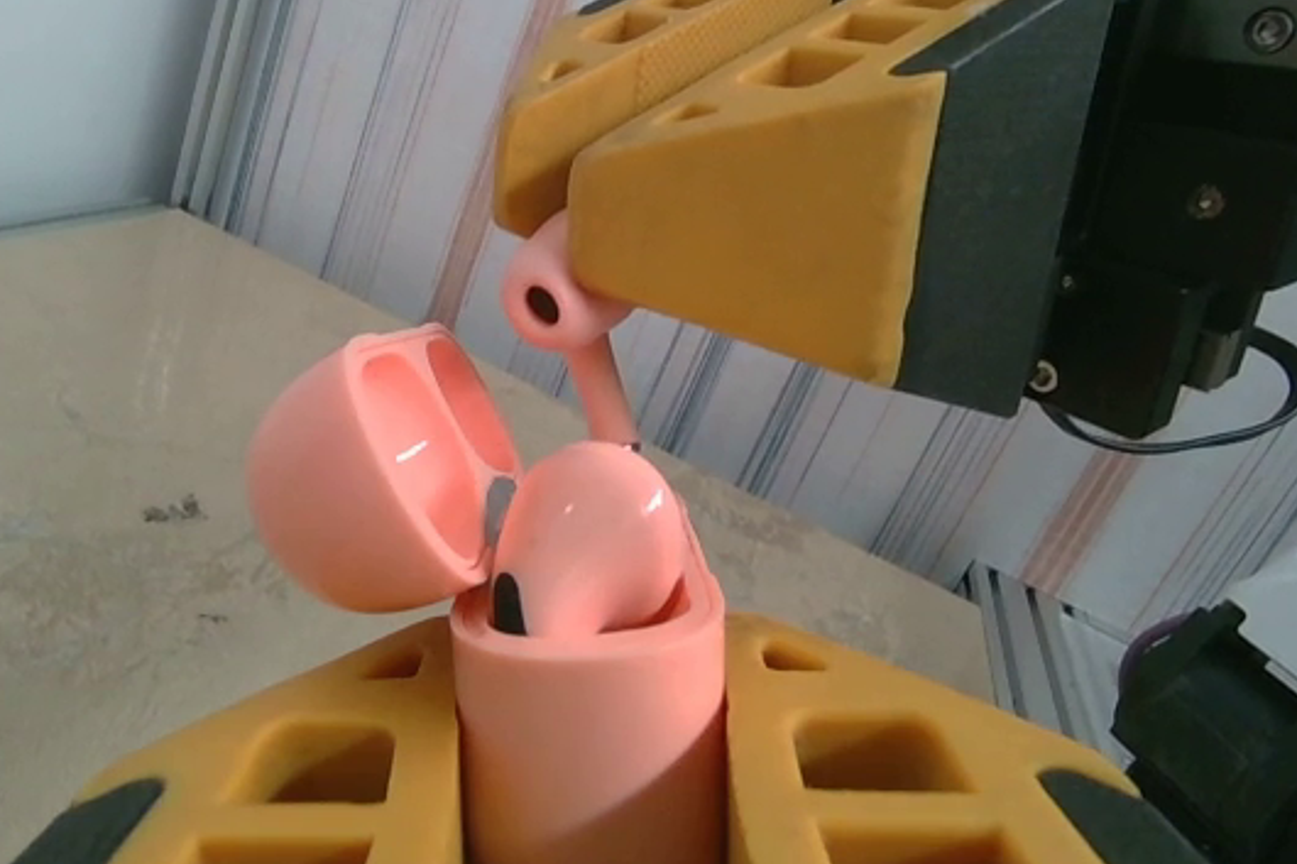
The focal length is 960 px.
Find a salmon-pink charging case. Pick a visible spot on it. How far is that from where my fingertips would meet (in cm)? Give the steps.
Where the fingertips would meet: pixel (603, 673), depth ≈ 9.3 cm
Salmon-pink charging case: pixel (378, 454), depth ≈ 7.3 cm
Forward = object depth − fingertip depth = 7.3 − 9.3 = -2.0 cm
Right of the fingertips ≈ -1.8 cm
Down from the fingertips ≈ -2.4 cm
Total distance = √(forward² + right² + down²) = √((-2.0)² + (-1.8)² + (-2.4)²) = 3.6 cm
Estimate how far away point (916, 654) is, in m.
0.595
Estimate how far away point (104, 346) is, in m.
0.574
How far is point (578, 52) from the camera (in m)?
0.131
